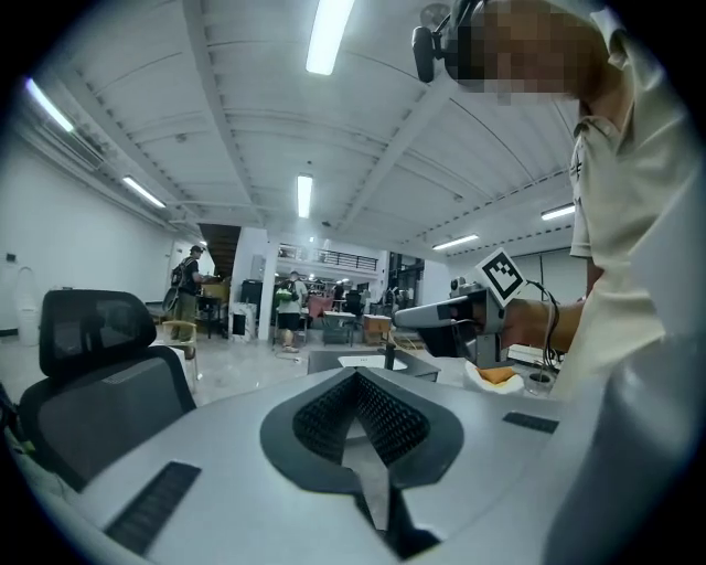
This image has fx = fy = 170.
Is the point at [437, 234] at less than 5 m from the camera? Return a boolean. true
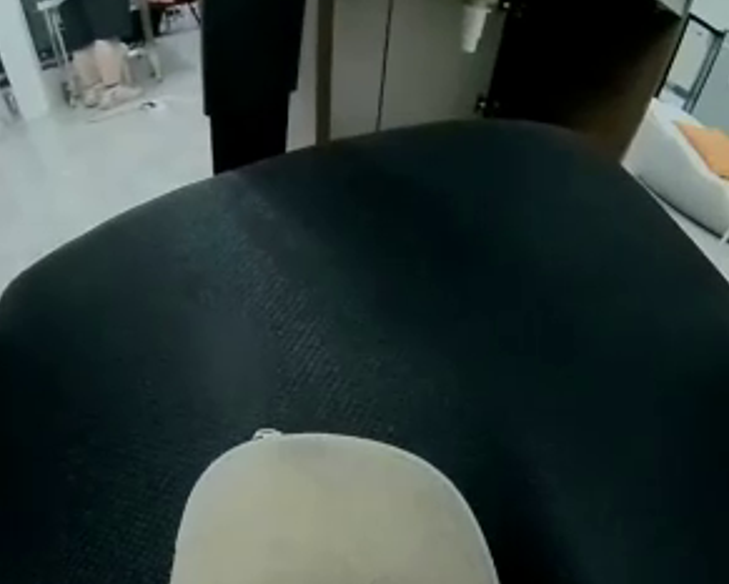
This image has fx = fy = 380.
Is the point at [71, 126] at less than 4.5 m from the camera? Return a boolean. true
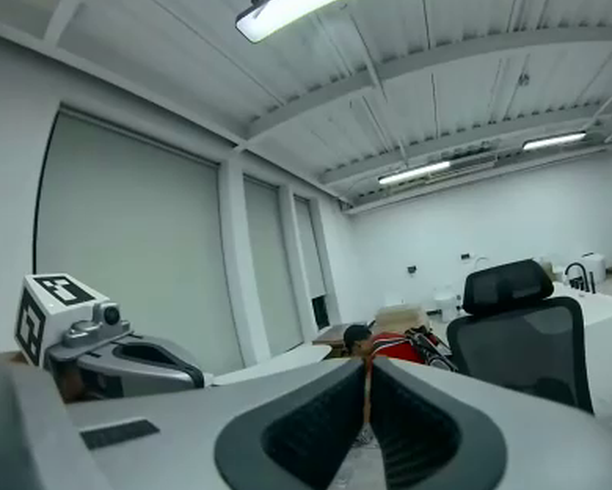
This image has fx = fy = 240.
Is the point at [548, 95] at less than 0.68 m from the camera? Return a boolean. false
